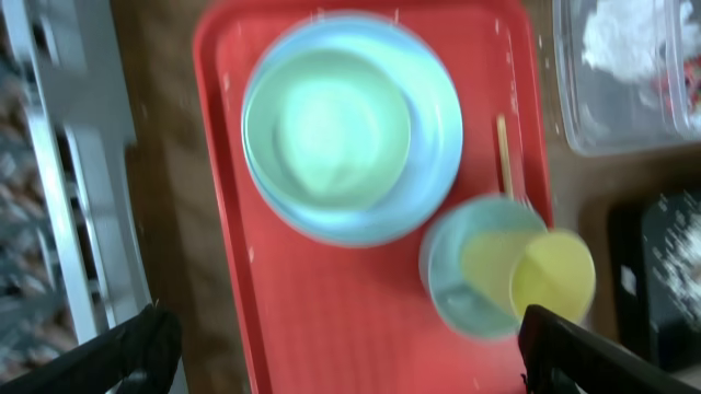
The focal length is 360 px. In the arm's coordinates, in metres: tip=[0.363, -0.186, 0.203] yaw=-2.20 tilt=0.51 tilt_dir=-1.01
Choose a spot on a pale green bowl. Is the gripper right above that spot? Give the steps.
Pale green bowl: at (326, 124)
Spot straight below the gripper: (299, 240)
Offset right in the picture ≈ 0.022 m
Offset up in the picture ≈ 0.099 m
Picture right, in the arm's axes = (cos(yaw), sin(yaw)) = (cos(-2.20), sin(-2.20)) = (-0.589, -0.808)
Picture up, in the arm's axes = (-sin(yaw), cos(yaw)) = (0.808, -0.589)
Move = offset right × picture right + offset up × picture up = 0.022 × (-0.589, -0.808) + 0.099 × (0.808, -0.589) = (0.067, -0.076) m
Target = tip + move = (0.363, -0.186) + (0.067, -0.076) = (0.430, -0.262) m
Length of the move = √(0.067² + (-0.076)²) = 0.101 m
Lined up (within 0.02 m)? 0.101 ≥ 0.02, so no
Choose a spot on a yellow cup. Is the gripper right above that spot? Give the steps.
Yellow cup: at (527, 268)
Spot straight below the gripper: (299, 240)
Offset right in the picture ≈ 0.162 m
Offset up in the picture ≈ -0.015 m
Picture right, in the arm's axes = (cos(yaw), sin(yaw)) = (cos(-2.20), sin(-2.20)) = (-0.589, -0.808)
Picture up, in the arm's axes = (-sin(yaw), cos(yaw)) = (0.808, -0.589)
Move = offset right × picture right + offset up × picture up = 0.162 × (-0.589, -0.808) + (-0.015) × (0.808, -0.589) = (-0.108, -0.122) m
Target = tip + move = (0.363, -0.186) + (-0.108, -0.122) = (0.255, -0.308) m
Length of the move = √((-0.108)² + (-0.122)²) = 0.163 m
Lined up (within 0.02 m)? 0.163 ≥ 0.02, so no
